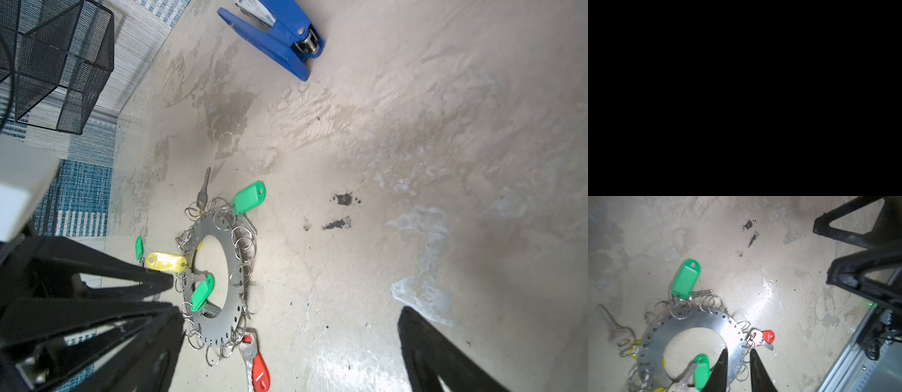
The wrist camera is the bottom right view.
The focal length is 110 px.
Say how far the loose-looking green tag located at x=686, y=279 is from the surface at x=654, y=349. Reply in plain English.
Straight-line distance, the loose-looking green tag located at x=686, y=279 to the surface at x=654, y=349: 9.6 centimetres.
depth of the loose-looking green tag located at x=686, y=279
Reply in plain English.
The distance between the lens and the loose-looking green tag located at x=686, y=279 is 13.9 centimetres.
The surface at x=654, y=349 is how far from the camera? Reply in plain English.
The z-distance from the camera to the surface at x=654, y=349 is 14.2 centimetres.
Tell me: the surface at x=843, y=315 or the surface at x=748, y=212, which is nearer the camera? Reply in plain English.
Measured from the camera, the closer of the surface at x=843, y=315 and the surface at x=748, y=212 is the surface at x=748, y=212.
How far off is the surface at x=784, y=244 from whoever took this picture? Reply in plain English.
Measured from the camera, the surface at x=784, y=244 is 17.0 centimetres away.
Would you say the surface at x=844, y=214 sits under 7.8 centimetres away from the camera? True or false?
false
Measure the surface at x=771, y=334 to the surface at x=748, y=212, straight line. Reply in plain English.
The straight-line distance between the surface at x=771, y=334 and the surface at x=748, y=212 is 17.8 centimetres.
